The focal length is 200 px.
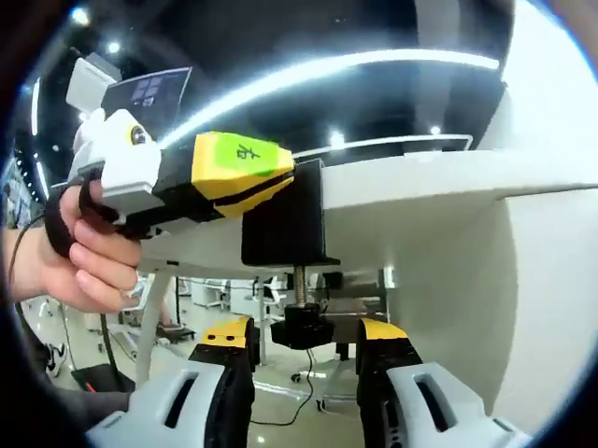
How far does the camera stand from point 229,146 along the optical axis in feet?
0.243

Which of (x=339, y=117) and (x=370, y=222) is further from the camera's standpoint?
(x=339, y=117)

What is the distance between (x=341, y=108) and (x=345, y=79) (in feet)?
1.705

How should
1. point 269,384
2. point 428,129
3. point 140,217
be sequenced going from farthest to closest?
point 428,129
point 269,384
point 140,217

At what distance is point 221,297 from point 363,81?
413.3 cm

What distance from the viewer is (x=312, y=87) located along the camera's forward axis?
7.039ft

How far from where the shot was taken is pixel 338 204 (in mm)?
97

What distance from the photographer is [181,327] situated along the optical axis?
1554 mm

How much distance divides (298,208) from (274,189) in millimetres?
16

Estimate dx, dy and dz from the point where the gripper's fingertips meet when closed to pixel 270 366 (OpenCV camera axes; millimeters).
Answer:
(-290, 977, 1025)

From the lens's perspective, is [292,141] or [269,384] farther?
[292,141]

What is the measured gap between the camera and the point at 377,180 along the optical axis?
93 millimetres

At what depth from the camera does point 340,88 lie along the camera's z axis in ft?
7.044

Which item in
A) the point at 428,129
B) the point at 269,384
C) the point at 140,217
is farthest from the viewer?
the point at 428,129

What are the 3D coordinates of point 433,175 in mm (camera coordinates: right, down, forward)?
(62, -25, 82)

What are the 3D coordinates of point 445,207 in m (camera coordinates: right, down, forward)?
(0.076, -0.010, 0.090)

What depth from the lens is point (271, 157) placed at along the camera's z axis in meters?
0.083

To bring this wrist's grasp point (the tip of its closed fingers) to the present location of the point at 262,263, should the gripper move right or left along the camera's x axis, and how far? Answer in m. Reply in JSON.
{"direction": "left", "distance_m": 0.035}

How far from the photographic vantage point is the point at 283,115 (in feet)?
8.617

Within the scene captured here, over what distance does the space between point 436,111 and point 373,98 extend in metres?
1.094

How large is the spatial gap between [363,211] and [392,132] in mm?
3453

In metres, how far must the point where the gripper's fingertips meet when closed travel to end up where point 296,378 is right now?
1.225

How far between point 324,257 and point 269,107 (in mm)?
2984

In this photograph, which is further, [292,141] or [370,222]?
[292,141]

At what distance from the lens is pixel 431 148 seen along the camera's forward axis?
9.531 feet

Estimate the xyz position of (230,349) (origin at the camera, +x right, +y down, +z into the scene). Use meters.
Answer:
(-0.034, 0.054, 0.068)

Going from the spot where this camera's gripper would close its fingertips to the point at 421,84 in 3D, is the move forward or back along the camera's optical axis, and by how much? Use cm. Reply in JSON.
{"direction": "forward", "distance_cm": 171.7}
